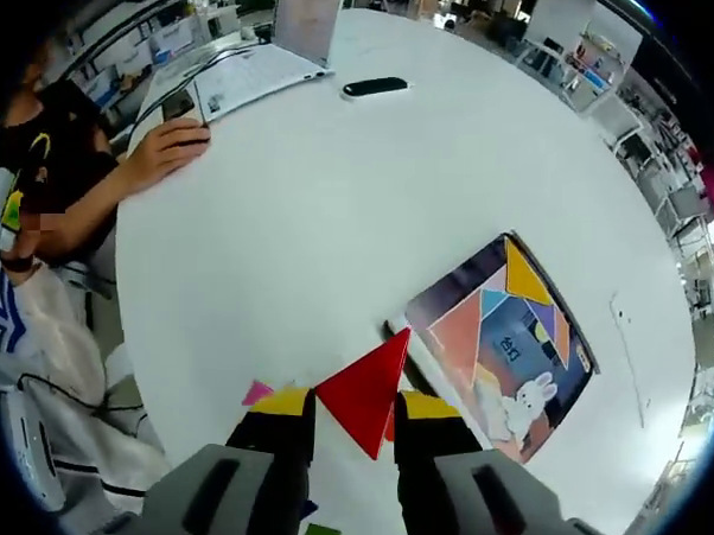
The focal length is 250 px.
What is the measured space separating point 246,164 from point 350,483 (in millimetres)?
371

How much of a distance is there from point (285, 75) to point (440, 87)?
296mm

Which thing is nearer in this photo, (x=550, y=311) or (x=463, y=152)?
(x=550, y=311)

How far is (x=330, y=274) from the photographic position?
0.23 metres

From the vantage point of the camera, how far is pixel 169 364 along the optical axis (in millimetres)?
190

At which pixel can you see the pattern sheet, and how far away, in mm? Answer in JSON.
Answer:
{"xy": [445, 332], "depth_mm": 191}

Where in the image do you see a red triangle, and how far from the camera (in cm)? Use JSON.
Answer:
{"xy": [367, 386], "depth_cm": 11.8}

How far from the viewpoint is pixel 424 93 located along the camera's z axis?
0.36 m

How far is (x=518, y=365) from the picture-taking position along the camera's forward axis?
17.6cm

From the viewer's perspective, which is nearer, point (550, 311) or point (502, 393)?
point (502, 393)

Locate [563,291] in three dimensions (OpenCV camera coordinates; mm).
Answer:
(247, 26, 224)

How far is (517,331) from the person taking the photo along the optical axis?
189 mm

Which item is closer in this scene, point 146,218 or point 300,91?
point 146,218

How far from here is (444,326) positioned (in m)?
0.19

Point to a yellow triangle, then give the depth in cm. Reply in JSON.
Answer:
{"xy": [526, 273], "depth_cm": 21.2}

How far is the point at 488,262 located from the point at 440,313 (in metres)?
0.07

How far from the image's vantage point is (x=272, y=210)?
25.5cm

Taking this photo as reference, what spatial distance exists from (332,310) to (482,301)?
0.435 ft

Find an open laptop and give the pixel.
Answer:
(237,71)

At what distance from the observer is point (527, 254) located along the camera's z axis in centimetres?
21.9

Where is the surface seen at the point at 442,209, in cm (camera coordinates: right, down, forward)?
(9.4, -6.4, 25.8)
